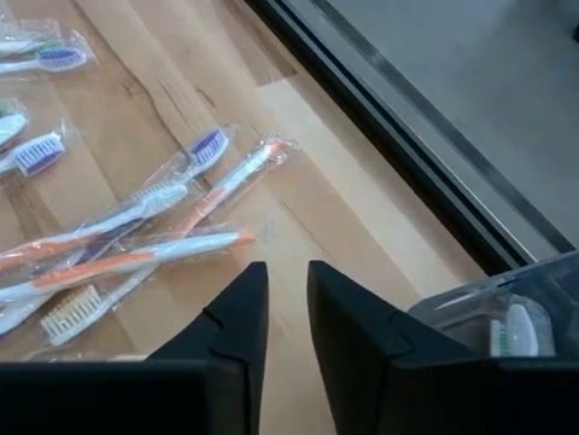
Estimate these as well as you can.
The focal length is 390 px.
<question>Quick sanity check: the point at (x=395, y=199) more than 200 millimeters out from the camera?</question>
<answer>yes</answer>
<question>Okay, the point at (x=332, y=97) versus the point at (x=50, y=94): which one's closer to the camera?</question>
<answer>the point at (x=50, y=94)</answer>
<question>depth from camera for the point at (x=497, y=237)</question>
<answer>270 millimeters</answer>
<question>How far away does the point at (x=319, y=119) sit from the point where this was shot?</question>
<answer>306 millimeters</answer>
<question>What's the distance from my viewpoint to the point at (x=7, y=204)?</question>
<answer>216 millimeters</answer>
<question>What depth would a depth sensor at the camera report for the point at (x=284, y=184)?</question>
<answer>269 millimeters</answer>
<question>dist the point at (x=395, y=199) to the point at (x=319, y=119)?</question>
<answer>84 millimeters</answer>
<question>Give me the direct distance from the point at (x=332, y=97) to the point at (x=497, y=237).</question>
<answer>158 millimeters</answer>
